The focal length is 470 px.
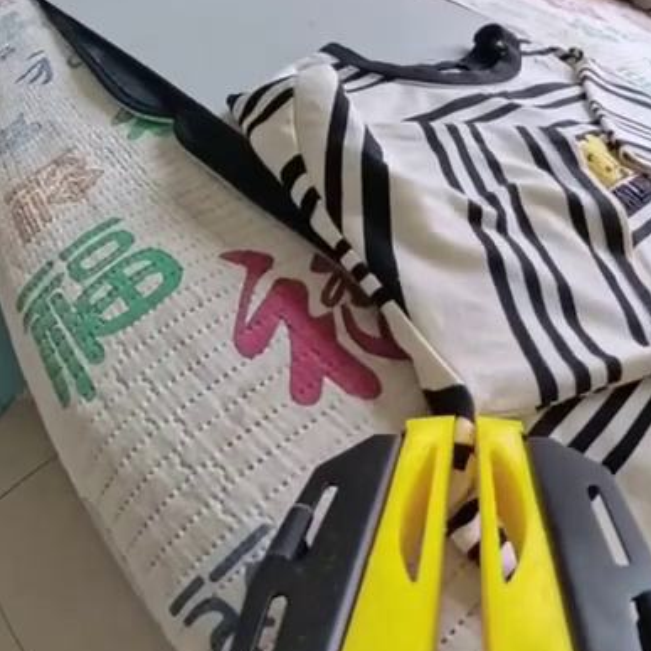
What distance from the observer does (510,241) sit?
0.23 meters

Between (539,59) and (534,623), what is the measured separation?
52.3 centimetres

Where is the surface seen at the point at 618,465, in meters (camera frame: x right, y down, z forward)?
(0.124, 0.058, 0.168)

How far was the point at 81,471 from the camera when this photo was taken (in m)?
0.21

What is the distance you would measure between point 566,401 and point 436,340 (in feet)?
0.21

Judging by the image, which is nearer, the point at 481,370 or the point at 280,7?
the point at 481,370

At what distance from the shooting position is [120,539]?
0.19 m

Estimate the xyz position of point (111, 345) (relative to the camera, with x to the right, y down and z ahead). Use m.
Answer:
(-0.104, 0.007, 0.223)

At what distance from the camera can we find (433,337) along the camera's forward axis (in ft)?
0.64

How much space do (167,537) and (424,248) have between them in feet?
0.55

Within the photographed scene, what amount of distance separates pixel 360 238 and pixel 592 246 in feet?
0.44

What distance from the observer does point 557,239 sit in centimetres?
23.7

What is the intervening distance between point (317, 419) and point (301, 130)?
15.3cm

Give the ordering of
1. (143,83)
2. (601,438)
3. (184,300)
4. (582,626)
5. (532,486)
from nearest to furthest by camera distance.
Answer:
(582,626) < (532,486) < (601,438) < (184,300) < (143,83)

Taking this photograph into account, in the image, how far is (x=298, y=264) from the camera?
0.25m

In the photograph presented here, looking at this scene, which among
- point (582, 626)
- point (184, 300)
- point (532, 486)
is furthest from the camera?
point (184, 300)

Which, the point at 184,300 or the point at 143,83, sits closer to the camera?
the point at 184,300

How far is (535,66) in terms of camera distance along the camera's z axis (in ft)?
1.36

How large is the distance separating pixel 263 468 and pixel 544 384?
4.71 inches

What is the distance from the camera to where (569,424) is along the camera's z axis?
181mm

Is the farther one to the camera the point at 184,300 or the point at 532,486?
the point at 184,300

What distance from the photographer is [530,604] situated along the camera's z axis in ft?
0.20

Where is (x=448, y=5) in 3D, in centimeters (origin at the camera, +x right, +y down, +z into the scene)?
(13.8, -45.3, 57.7)
